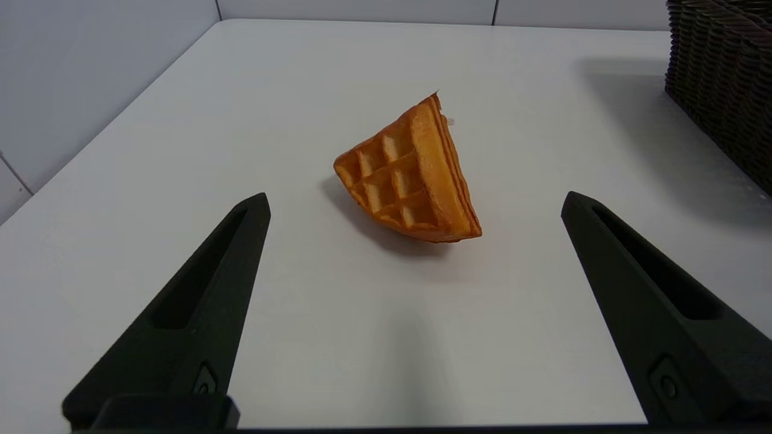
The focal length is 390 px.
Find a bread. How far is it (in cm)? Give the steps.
Pixel: (413, 175)
Opposite edges: (352, 197), (460, 163)
Apparent size = √((460 − 352)² + (197 − 163)²) = 113 px
Real size ≈ 7.0 cm
Depth = focal length × real size ÷ apparent size = 390 × 7.0 ÷ 113 = 24.2 cm
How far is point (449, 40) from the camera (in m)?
0.53
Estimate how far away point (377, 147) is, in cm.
25.8
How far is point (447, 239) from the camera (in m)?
0.22
